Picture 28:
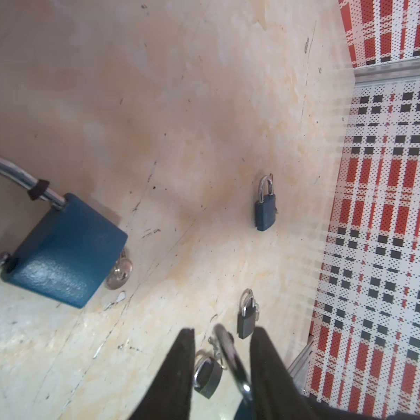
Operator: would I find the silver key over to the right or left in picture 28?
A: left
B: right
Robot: A
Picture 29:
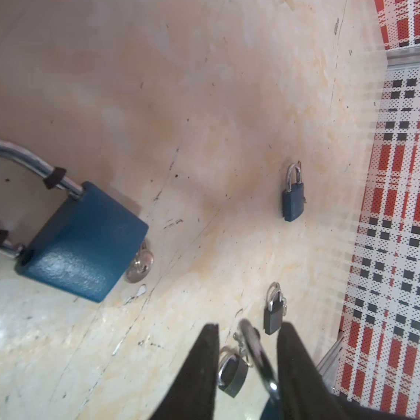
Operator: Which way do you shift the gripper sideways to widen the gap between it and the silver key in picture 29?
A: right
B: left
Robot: A
